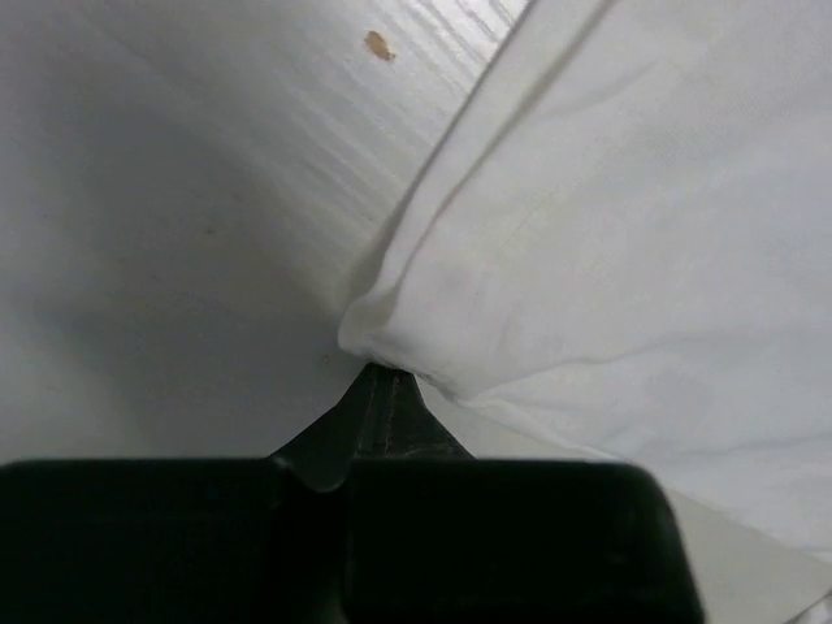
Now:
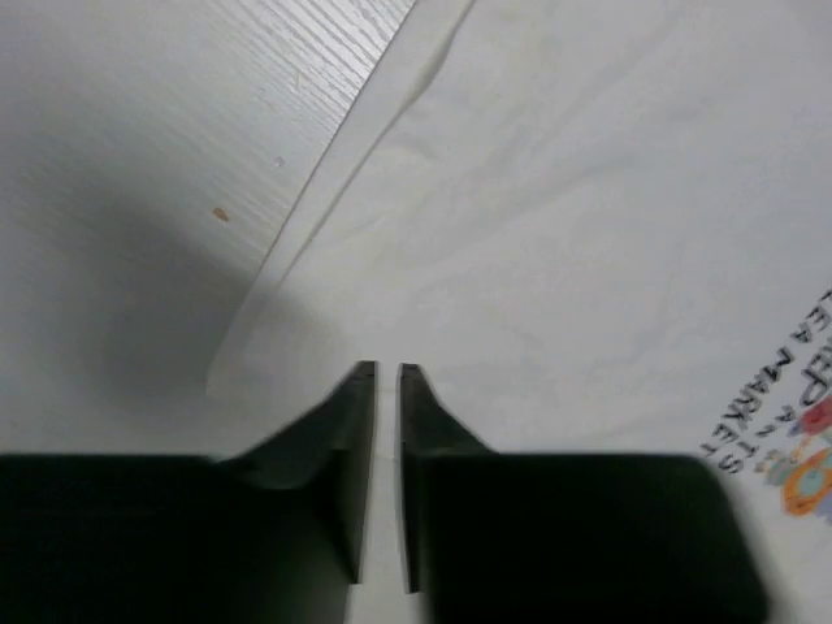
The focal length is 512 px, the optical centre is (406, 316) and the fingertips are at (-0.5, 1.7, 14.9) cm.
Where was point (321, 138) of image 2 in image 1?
out of view
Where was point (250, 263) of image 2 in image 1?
[413, 144]
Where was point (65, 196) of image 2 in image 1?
out of view
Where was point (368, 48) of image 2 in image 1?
out of view
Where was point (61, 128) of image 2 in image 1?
out of view
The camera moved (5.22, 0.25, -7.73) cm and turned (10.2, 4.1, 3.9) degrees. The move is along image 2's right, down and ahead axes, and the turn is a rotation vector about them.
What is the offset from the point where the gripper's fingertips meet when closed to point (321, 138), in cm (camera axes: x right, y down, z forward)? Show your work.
In image 1: out of view, so can't triangulate
Depth by eye ≈ 19.1 cm
Right of the camera = (x − centre x) × depth / focal length = (321 − 406) × 19.1 / 512 = -3.2 cm
Down from the camera = (y − centre y) × depth / focal length = (138 − 316) × 19.1 / 512 = -6.6 cm
Offset = (right, down, depth) − fingertips = (-3.2, -6.6, 19.1) − (-0.5, 1.7, 14.9) = (-2.7, -8.3, 4.2) cm
Between the fingers? no
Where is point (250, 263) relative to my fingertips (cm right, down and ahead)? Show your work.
In image 1: (413, 144)
Lens distortion: small
With the camera's turn undone = (413, 144) rotated by (-10.2, -4.1, -3.9) degrees = (369, 242)
Disparity in x = 369 − 250 = 119 px
Pixels from centre = 369 − 406 = -37 px
Depth = (focal length × move right − pixels from centre × move ahead) / disparity = (512 × 5.22 − (-37) × (-7.73)) / 119 = (2672.64 − 286.01) / 119 = 2386.63 / 119 = 20.1 cm
Right of the camera = (x − centre x) × depth / focal length = (250 − 406) × 20.1 / 512 = -6.1 cm
Down from the camera = (y − centre y) × depth / focal length = (263 − 316) × 20.1 / 512 = -2.1 cm
Offset = (right, down, depth) − fingertips = (-6.1, -2.1, 20.1) − (-0.5, 1.7, 14.9) = (-5.6, -3.8, 5.2) cm
Between the fingers? no
